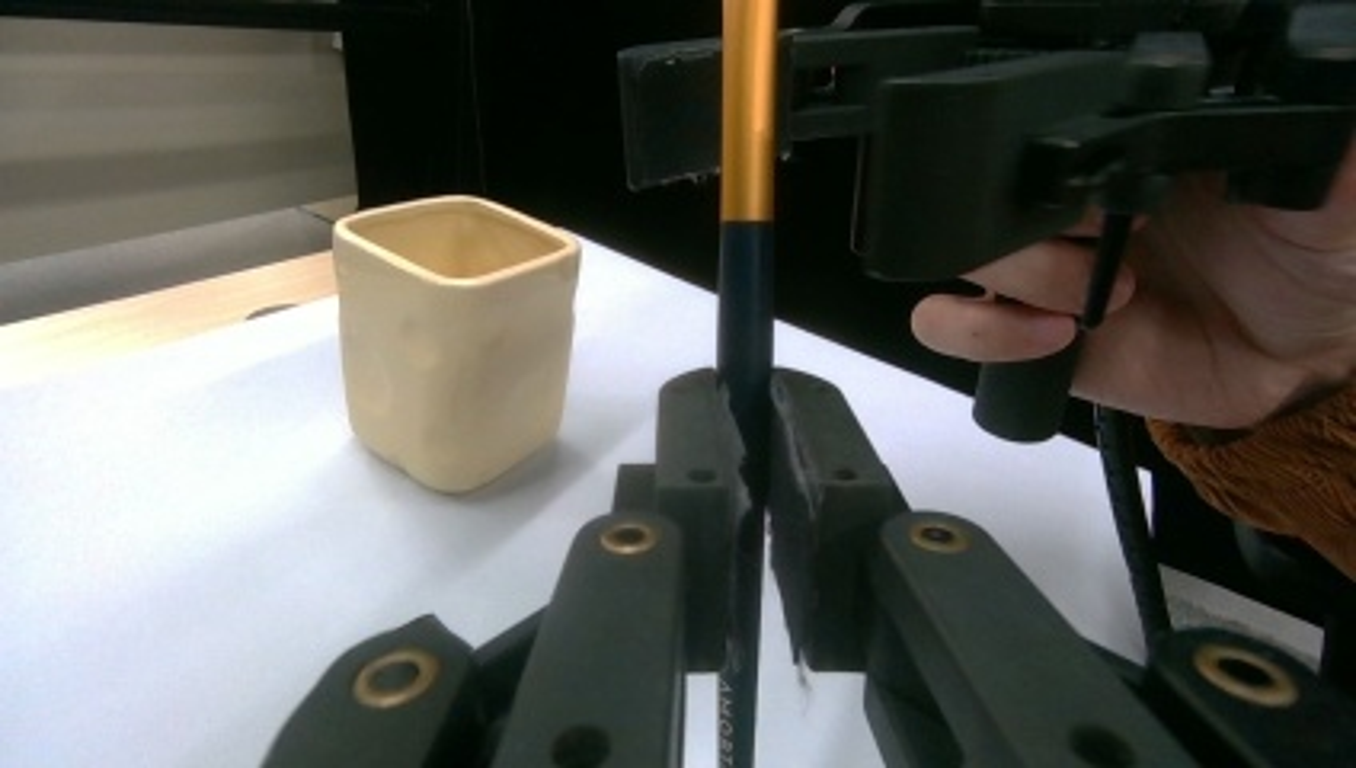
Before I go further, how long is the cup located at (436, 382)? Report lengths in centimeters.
14.0 centimeters
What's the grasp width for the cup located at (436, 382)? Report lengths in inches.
3.9 inches
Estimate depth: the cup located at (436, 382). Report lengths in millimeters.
282 millimeters
